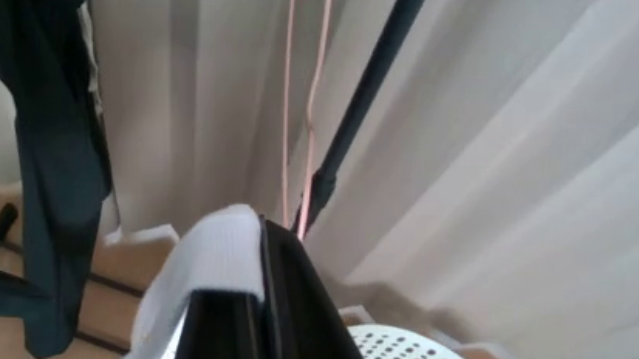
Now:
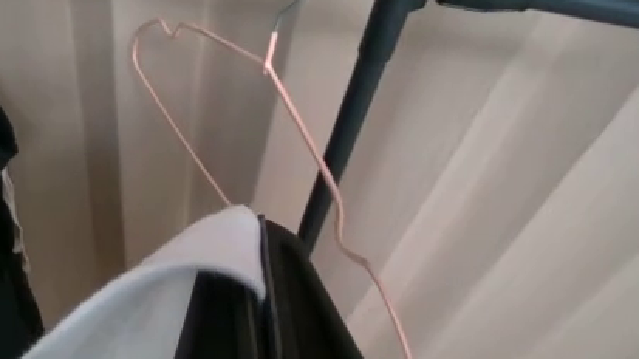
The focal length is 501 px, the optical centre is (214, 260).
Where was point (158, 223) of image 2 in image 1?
[232, 82]
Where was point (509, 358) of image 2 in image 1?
[564, 276]
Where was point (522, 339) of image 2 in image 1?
[582, 259]
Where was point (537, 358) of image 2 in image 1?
[594, 281]
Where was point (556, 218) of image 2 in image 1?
out of view
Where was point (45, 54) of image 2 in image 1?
out of view
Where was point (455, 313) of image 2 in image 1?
[517, 220]
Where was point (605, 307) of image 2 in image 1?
out of view
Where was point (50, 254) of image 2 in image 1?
[126, 100]
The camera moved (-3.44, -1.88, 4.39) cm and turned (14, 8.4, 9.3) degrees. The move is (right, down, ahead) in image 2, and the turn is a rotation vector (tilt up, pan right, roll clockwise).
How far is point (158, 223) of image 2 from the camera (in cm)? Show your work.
Same point in image 1: (232, 82)
Lens distortion: small
With the camera's turn undone = (232, 82) rotated by (-14, -8.4, -9.3) degrees = (141, 215)
Parallax in x = 141 - 158 = -17 px
Pixels from centre = 141 - 214 = -73 px
Depth = (focal length * move right - pixels from centre * move ahead) / parallax = (501 * (-3.44) - (-73) * 4.39) / (-17) = (-1723.44 - (-320.47)) / (-17) = -1402.97 / (-17) = 82.5 cm
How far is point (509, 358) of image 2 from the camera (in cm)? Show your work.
Same point in image 1: (564, 276)
Lens distortion: small
With the camera's turn undone = (564, 276) rotated by (-14, -8.4, -9.3) degrees = (479, 346)
Parallax in x = 479 - 509 = -30 px
Pixels from centre = 479 - 214 = 265 px
Depth = (focal length * move right - pixels from centre * move ahead) / parallax = (501 * (-3.44) - 265 * 4.39) / (-30) = (-1723.44 - 1163.35) / (-30) = -2886.79 / (-30) = 96.2 cm
